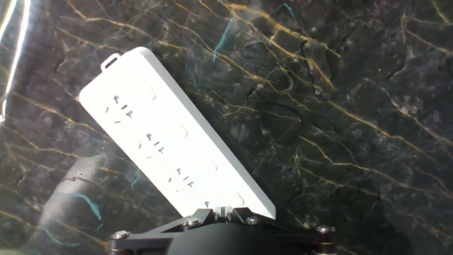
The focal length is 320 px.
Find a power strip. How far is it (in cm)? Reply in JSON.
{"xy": [134, 99], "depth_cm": 26.9}
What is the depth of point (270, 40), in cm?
27.0
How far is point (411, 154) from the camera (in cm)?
29.3
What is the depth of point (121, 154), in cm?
32.6
